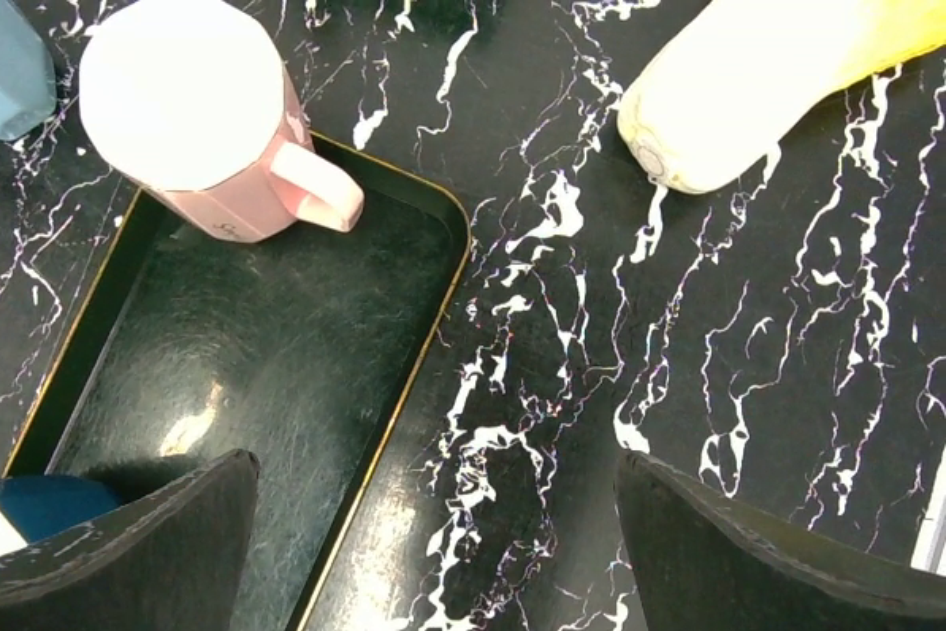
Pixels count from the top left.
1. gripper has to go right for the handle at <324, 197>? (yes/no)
no
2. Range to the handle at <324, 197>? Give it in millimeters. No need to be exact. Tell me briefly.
About 261 mm.
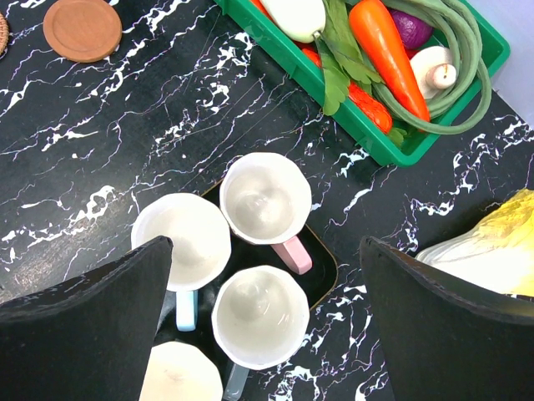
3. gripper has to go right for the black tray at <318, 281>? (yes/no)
yes
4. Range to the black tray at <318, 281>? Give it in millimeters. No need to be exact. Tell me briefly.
About 399 mm.
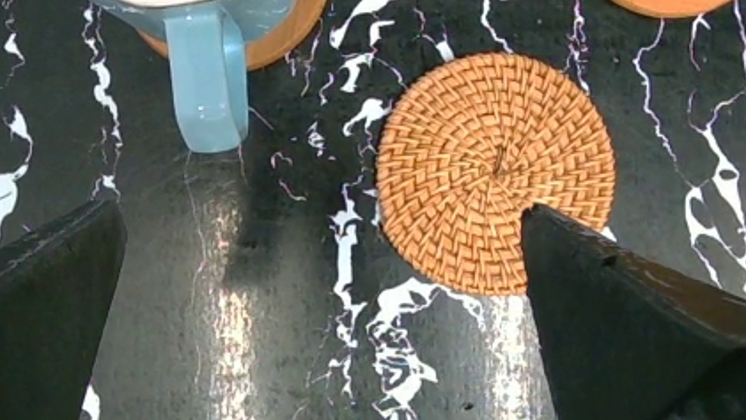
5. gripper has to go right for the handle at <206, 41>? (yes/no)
no
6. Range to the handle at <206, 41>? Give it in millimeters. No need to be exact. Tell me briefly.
About 183 mm.
